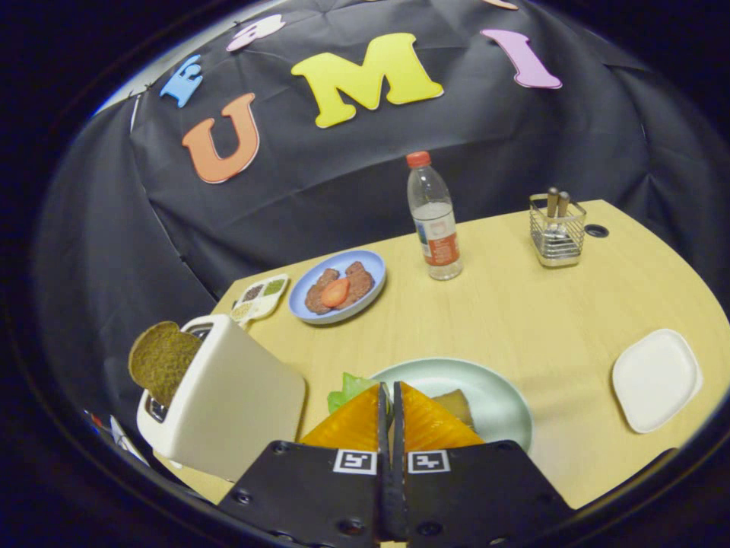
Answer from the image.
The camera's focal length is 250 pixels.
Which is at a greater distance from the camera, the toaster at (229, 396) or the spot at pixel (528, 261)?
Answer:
The spot at pixel (528, 261)
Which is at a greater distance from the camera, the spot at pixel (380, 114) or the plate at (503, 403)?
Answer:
The spot at pixel (380, 114)
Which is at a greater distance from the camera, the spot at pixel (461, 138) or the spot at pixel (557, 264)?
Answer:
The spot at pixel (461, 138)
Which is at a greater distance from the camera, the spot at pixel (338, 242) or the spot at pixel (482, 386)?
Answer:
The spot at pixel (338, 242)
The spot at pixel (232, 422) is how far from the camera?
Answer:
16.2cm
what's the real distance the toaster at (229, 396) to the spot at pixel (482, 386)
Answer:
25.7cm
